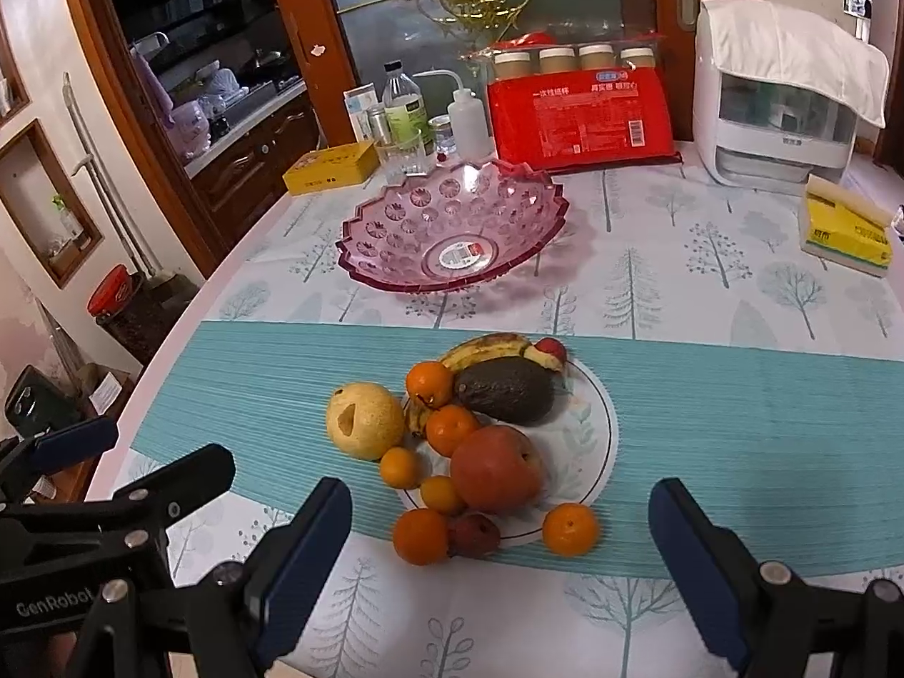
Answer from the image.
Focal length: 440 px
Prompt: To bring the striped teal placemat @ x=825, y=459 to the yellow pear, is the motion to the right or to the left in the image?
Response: Left.

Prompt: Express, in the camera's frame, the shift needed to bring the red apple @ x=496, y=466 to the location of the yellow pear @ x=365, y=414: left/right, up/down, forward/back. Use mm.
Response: Left 108 millimeters, up 30 millimeters and forward 44 millimeters.

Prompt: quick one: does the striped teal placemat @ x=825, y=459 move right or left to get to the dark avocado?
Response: Left.

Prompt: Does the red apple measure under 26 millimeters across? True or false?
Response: False.

